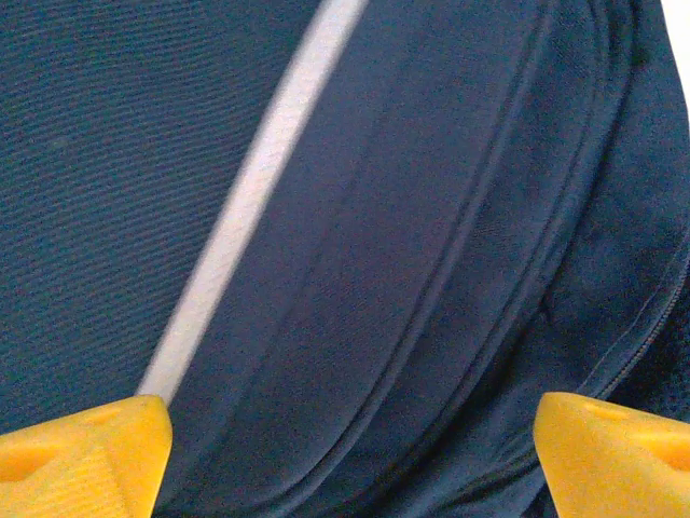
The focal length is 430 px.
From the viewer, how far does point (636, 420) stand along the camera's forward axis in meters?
0.075

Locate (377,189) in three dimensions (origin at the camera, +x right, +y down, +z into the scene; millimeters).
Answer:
(9, -20, 121)

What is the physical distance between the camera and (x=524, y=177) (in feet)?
0.446

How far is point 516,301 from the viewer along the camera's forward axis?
13.6 cm

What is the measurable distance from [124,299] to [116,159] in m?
0.035

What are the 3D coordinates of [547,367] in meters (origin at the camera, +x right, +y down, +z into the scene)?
(0.065, 0.035, 0.135)

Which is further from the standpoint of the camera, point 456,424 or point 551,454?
point 456,424

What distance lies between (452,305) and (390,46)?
3.07 inches

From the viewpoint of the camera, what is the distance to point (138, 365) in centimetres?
10.8

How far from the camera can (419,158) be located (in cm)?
12.4

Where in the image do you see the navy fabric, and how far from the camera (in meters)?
(431, 216), 0.125 meters

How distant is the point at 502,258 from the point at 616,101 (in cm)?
6.8

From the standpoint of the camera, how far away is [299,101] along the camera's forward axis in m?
0.114

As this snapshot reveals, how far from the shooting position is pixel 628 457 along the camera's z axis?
65mm

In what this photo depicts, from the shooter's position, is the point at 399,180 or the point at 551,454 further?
the point at 399,180

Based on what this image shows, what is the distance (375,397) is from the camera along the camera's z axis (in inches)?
4.95

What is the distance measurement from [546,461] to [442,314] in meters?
0.051
